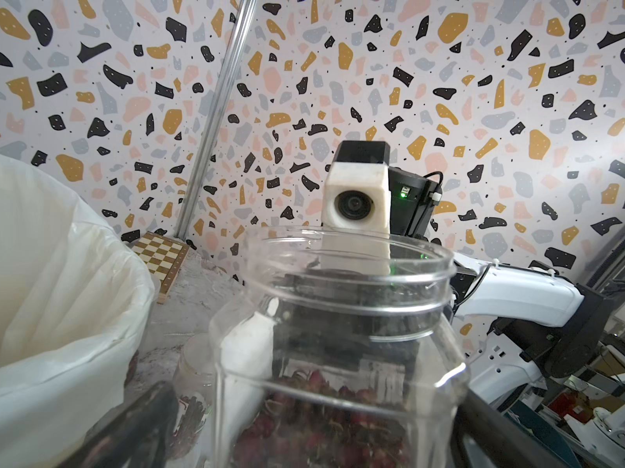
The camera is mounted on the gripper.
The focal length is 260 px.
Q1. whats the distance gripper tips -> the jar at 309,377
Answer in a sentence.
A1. Distance from the claw tips to the jar at 309,377 is estimated at 1.3 inches.

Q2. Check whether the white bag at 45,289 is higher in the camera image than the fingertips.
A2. Yes.

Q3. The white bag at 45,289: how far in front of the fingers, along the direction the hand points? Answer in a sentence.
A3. The approach depth from the fingertips to the white bag is about 5.0 inches.

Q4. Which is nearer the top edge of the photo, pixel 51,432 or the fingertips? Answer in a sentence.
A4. The fingertips are nearer the top of the photo than pixel 51,432.

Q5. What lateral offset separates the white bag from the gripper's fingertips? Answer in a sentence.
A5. Measured left/right from the fingertips, the white bag sits 9.1 inches to the left.

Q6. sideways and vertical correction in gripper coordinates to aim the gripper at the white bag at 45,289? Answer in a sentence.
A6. Move the gripper 9.1 inches to the left and 2.0 inches down.

